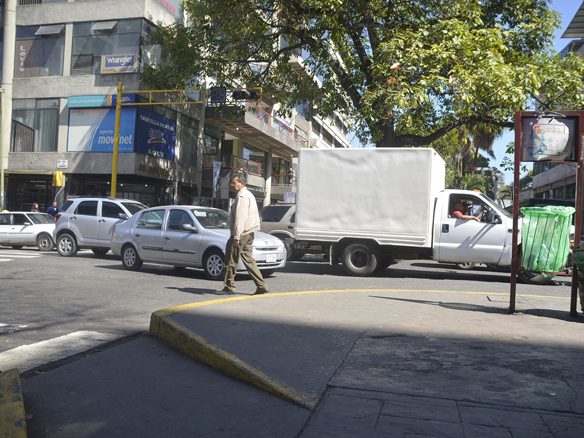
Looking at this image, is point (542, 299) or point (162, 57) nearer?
point (542, 299)

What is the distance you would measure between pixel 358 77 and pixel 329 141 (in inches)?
1538

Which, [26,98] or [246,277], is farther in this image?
[26,98]

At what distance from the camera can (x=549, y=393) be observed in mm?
3500

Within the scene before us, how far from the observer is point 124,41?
2302cm

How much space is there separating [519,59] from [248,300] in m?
12.1

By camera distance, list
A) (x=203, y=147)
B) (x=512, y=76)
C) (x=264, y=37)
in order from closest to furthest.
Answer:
1. (x=512, y=76)
2. (x=264, y=37)
3. (x=203, y=147)

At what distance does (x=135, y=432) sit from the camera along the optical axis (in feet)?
9.61

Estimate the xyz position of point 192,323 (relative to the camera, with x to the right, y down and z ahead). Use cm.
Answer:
(-102, 107, 513)

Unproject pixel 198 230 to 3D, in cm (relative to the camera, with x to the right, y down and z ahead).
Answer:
(-190, 22, 1025)

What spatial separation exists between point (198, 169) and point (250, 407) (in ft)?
83.2

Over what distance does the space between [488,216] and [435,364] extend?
24.3 feet

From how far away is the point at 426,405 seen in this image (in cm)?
330

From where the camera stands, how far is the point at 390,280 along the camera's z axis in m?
11.1

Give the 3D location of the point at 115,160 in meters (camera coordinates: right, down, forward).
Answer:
(-6.96, -2.30, 19.96)

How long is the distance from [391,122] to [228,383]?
42.2ft

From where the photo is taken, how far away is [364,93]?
566 inches

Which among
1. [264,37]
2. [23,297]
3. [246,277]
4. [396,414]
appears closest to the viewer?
[396,414]

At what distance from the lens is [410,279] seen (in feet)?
37.5

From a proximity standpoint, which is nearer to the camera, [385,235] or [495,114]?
[385,235]

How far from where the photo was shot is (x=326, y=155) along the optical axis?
1155cm

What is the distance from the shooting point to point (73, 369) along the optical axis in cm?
411

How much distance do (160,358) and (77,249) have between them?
11.6 meters
